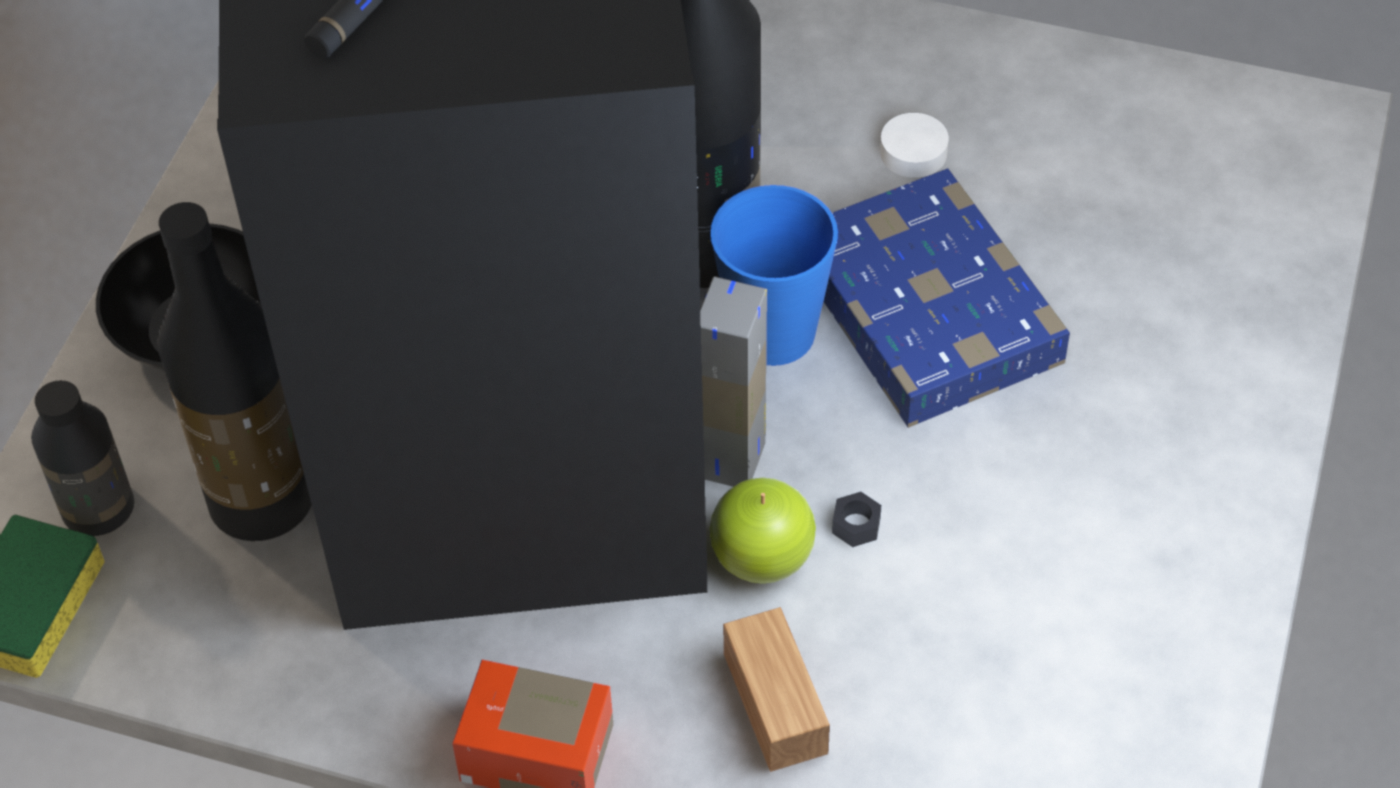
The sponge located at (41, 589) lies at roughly 1.7 m from the camera.
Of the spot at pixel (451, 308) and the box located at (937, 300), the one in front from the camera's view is the spot at pixel (451, 308).
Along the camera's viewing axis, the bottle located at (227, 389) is 1.6 m out.
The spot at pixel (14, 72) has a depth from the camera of 3.1 m.
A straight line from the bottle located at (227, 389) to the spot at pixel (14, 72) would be 1.7 m long.
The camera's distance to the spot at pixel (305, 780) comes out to 1.6 m.
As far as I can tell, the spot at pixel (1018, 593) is 1.7 m from the camera.
